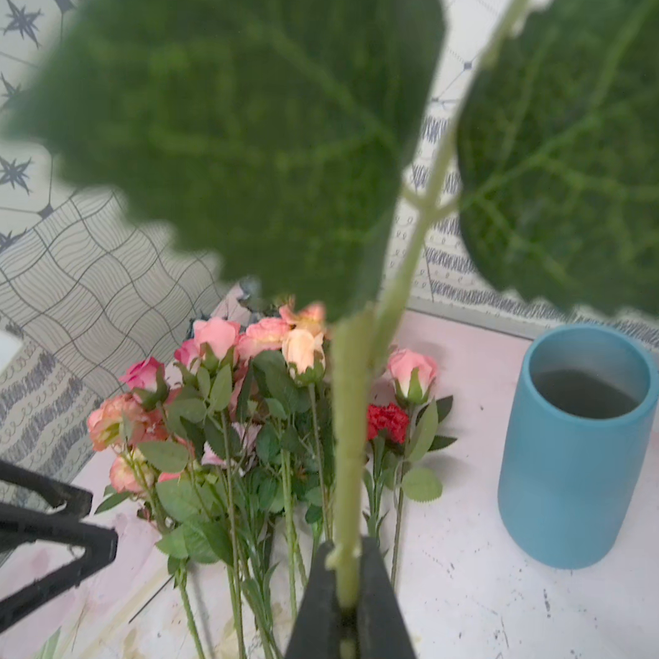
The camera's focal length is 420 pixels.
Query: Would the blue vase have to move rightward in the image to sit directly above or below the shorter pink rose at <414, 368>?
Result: no
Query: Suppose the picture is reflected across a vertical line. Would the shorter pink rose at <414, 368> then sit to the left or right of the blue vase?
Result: right
